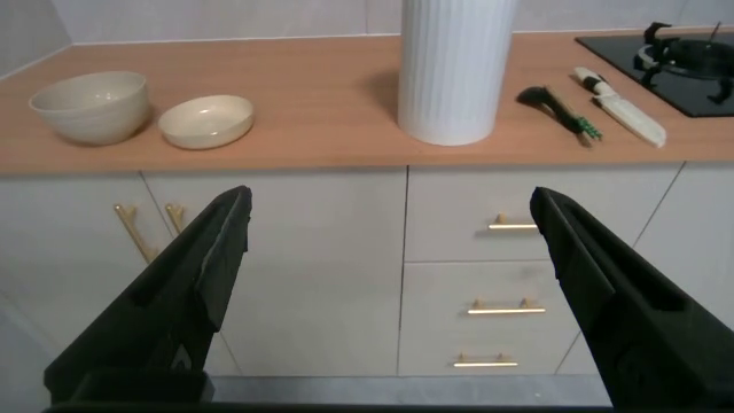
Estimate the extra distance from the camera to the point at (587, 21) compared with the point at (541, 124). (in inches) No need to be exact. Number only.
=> 14
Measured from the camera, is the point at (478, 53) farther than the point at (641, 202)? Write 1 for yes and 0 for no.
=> 0
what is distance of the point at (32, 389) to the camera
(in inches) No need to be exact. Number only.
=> 32
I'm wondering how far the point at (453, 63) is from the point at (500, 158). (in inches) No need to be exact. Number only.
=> 5
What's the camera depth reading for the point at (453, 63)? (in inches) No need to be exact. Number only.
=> 17
